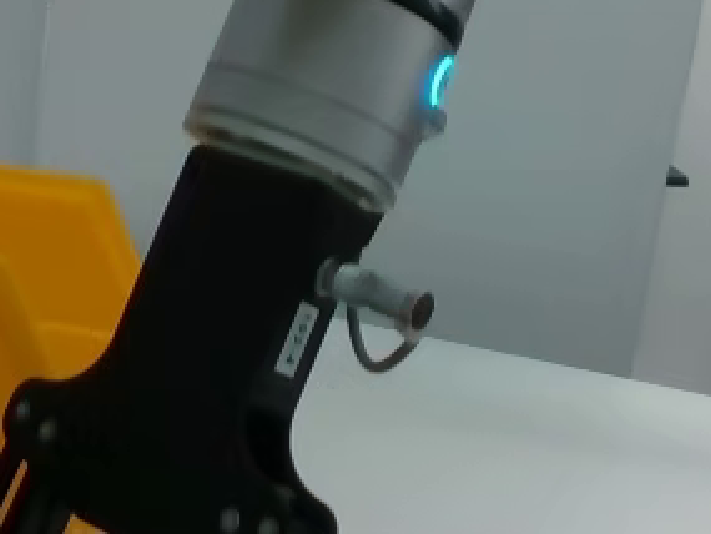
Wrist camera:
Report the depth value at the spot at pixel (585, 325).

Approximately 984 millimetres.

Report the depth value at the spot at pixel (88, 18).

Approximately 925 millimetres.

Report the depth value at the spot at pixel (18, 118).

Approximately 922 millimetres.

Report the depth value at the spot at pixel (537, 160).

Approximately 951 millimetres.

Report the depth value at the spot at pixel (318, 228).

Approximately 338 millimetres.

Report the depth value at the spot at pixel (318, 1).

Approximately 338 millimetres.

